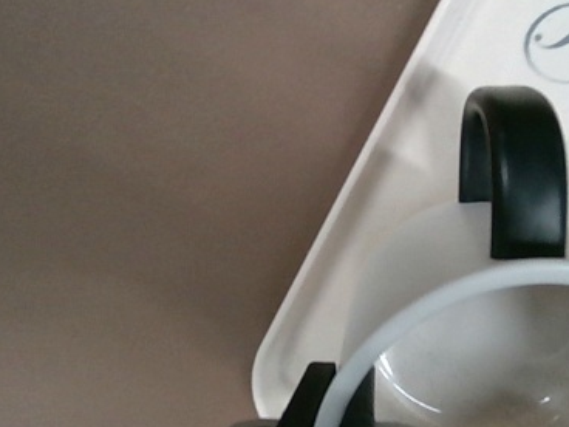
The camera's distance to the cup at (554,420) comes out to 18.8 cm.
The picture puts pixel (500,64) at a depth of 18.0 cm.
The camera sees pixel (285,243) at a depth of 21.2 cm.
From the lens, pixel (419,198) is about 19.5 cm away.
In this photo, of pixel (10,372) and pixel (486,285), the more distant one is pixel (10,372).
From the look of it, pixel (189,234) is 21.8 cm from the camera.
